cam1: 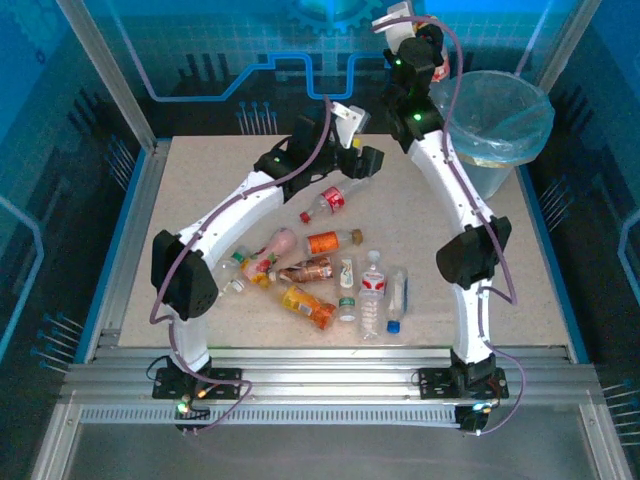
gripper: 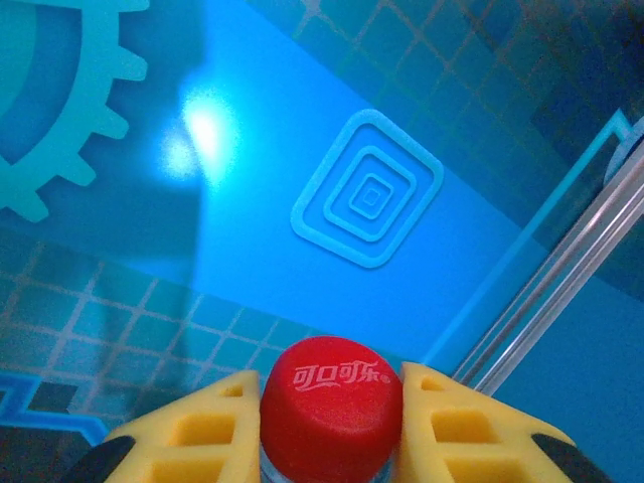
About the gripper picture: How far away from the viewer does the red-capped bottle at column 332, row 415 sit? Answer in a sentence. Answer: The distance from the camera to the red-capped bottle at column 332, row 415 is 3 in.
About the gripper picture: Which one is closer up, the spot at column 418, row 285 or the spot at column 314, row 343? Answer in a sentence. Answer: From the camera's viewpoint, the closer of the spot at column 418, row 285 and the spot at column 314, row 343 is the spot at column 314, row 343.
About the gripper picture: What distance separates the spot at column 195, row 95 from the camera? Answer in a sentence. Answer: Along the camera's viewing axis, the spot at column 195, row 95 is 10 in out.
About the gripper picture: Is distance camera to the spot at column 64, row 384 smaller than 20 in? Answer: Yep.
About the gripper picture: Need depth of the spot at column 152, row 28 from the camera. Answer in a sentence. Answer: The picture puts the spot at column 152, row 28 at a depth of 9 in.
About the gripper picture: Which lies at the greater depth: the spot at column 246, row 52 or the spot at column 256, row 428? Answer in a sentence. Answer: Depth comparison of the spot at column 246, row 52 and the spot at column 256, row 428: the farther is the spot at column 246, row 52.
